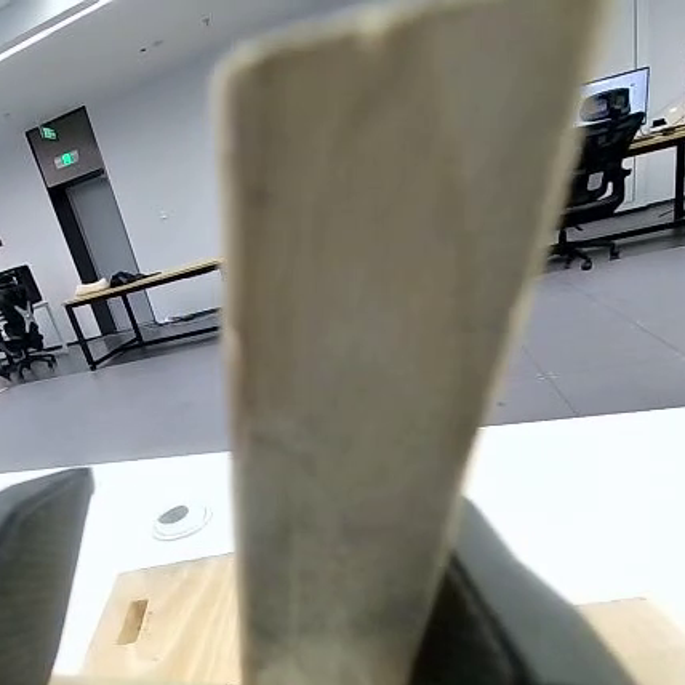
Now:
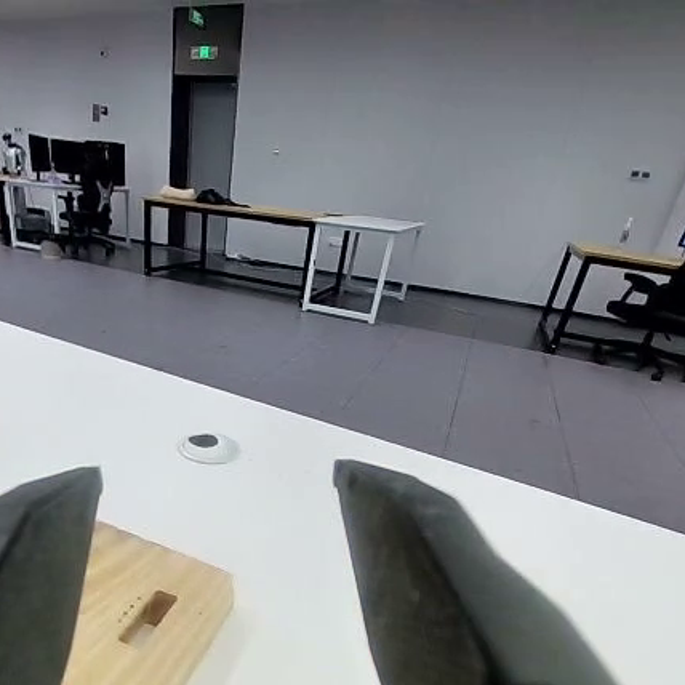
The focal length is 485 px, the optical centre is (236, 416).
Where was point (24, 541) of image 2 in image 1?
on the gripper
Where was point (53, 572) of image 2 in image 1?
on the gripper
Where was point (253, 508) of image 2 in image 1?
hidden
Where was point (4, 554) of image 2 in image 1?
on the gripper
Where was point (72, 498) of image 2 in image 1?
on the gripper
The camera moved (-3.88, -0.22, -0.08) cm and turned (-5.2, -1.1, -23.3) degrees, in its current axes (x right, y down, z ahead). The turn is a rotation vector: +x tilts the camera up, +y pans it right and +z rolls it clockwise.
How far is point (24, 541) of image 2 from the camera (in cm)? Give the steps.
In image 1: it moves with the camera, so can't triangulate
Depth by eye ≈ 6.8 cm
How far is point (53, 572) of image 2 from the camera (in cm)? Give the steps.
In image 1: it moves with the camera, so can't triangulate
Depth by eye ≈ 7.8 cm
